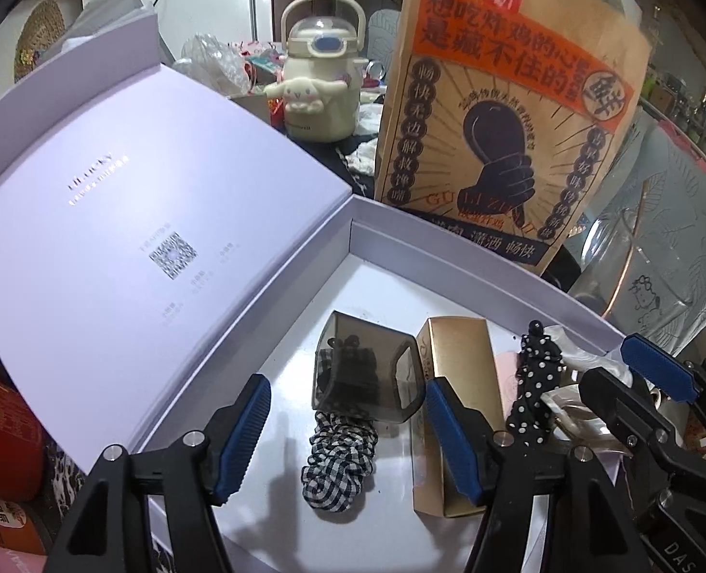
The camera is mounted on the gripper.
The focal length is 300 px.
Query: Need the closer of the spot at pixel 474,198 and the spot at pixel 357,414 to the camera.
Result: the spot at pixel 357,414
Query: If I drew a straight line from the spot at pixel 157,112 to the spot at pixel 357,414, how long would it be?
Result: 224 millimetres
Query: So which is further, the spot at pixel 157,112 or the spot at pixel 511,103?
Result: the spot at pixel 157,112
